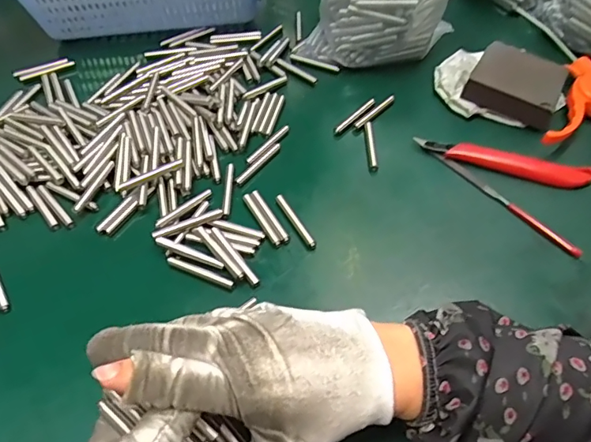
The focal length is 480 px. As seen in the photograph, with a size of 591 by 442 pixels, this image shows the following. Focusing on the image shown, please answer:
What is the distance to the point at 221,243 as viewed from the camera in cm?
37.5

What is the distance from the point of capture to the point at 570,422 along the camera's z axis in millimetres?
250

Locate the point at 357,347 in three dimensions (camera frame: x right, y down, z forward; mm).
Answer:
(33, 68, 257)

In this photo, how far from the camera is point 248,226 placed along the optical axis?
40.1cm

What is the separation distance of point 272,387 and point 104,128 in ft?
1.118

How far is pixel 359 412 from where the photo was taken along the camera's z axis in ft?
0.806

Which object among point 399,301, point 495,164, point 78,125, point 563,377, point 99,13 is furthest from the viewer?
point 99,13

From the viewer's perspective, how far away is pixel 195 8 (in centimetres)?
55.8

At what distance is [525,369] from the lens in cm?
25.6

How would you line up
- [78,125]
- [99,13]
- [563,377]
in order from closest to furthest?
[563,377], [78,125], [99,13]

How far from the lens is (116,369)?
22.4 centimetres

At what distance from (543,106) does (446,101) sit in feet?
0.292

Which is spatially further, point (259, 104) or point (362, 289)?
point (259, 104)

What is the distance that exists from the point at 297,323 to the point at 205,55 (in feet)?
1.239

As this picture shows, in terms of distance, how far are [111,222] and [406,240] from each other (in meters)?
0.247

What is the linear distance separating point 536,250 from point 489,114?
0.152m

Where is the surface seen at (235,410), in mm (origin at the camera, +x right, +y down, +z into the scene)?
(-29, 90, 229)

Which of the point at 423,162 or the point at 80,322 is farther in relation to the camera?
the point at 423,162

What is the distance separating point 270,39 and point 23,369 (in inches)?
16.64

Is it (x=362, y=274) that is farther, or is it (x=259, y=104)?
(x=259, y=104)

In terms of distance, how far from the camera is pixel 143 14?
0.564 metres

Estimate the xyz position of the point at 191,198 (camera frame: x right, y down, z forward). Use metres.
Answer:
(-0.090, -0.020, 0.414)

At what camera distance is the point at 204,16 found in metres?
0.565
